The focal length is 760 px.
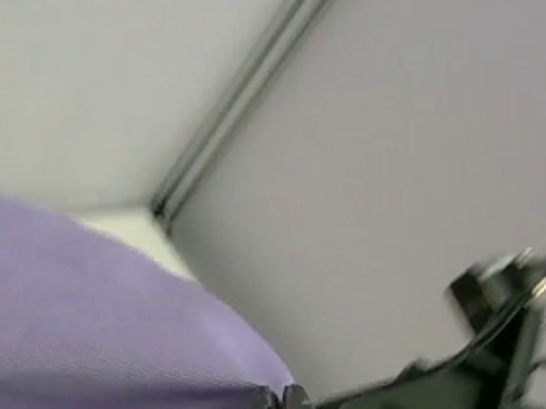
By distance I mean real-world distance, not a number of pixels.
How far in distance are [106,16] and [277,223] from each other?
0.32m

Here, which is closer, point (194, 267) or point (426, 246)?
point (426, 246)

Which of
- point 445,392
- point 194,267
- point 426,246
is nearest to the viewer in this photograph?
point 445,392

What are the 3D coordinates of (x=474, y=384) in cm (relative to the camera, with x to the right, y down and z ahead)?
(9.3, 8.3, 34.1)

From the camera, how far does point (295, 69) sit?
85.7 centimetres

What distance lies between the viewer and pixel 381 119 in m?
0.80

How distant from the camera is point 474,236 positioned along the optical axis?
749 mm

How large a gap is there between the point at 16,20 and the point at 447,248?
1.456 ft

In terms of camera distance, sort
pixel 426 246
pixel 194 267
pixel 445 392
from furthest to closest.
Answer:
pixel 194 267
pixel 426 246
pixel 445 392

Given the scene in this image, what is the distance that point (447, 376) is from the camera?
1.119ft

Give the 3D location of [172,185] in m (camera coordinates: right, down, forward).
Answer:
(-0.124, -0.020, 0.960)

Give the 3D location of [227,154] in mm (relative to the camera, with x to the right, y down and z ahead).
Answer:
(-54, -56, 924)

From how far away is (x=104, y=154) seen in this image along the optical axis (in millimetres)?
832

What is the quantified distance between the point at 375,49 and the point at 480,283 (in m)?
0.41

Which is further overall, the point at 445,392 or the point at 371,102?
the point at 371,102

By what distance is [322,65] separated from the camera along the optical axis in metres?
0.84

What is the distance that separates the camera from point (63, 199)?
0.85 m

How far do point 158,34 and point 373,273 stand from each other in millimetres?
326

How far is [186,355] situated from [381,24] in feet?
2.25

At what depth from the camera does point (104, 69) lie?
72.5cm

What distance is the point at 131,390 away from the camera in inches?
5.91

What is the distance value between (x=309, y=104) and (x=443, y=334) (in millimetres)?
287

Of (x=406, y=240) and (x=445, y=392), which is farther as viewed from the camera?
(x=406, y=240)
